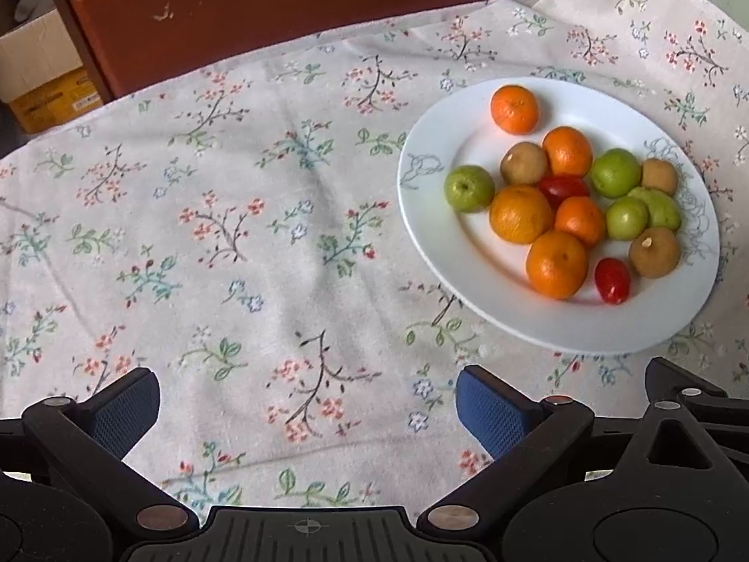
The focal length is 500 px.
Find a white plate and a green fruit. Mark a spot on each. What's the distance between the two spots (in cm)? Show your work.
White plate: at (479, 266), depth ~ 24.1 cm
Green fruit: at (468, 185), depth ~ 24.1 cm
Offset across the image ~ 4.1 cm
Depth offset = 24.1 - 24.1 = 0.0 cm
Straight-line distance = sqrt(offset across the image**2 + depth offset**2) = sqrt(4.1**2 + 0.0**2) = 4.1 cm
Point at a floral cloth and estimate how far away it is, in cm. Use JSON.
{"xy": [209, 230], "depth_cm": 29.3}
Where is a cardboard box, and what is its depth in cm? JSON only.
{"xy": [32, 65], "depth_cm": 42.6}
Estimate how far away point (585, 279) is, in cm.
22.0
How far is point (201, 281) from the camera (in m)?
0.274
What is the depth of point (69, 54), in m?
0.433
